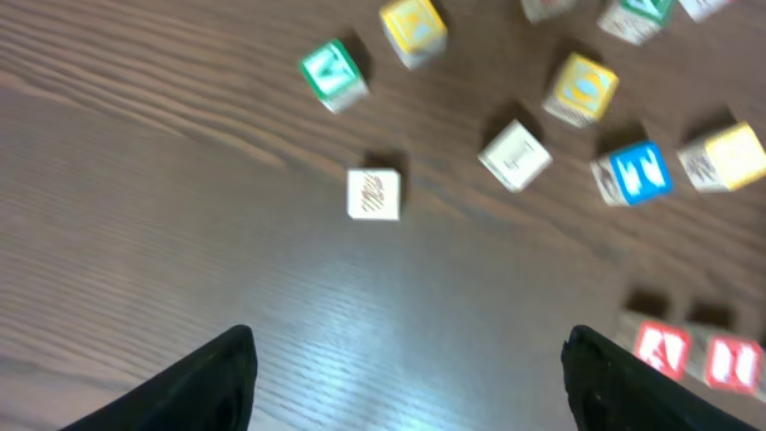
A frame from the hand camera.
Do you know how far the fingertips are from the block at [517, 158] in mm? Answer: about 183 mm
